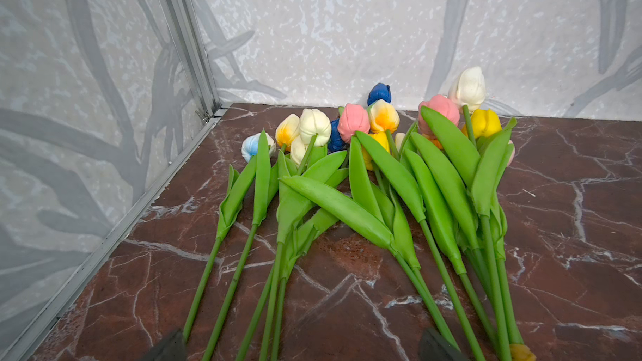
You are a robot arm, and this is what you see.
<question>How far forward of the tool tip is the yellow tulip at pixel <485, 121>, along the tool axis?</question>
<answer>18.5 centimetres</answer>
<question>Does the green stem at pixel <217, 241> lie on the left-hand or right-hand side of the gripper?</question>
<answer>left</answer>
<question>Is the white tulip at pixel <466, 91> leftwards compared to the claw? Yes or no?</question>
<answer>no</answer>
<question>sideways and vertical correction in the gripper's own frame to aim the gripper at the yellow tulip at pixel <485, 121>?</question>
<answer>right 18.7 centimetres, up 5.4 centimetres</answer>
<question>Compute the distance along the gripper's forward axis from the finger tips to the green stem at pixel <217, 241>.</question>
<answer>11.8 centimetres</answer>
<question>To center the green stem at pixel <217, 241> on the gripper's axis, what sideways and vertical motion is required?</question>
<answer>left 7.4 centimetres, down 3.4 centimetres</answer>
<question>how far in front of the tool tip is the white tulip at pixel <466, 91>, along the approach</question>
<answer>20.3 centimetres</answer>
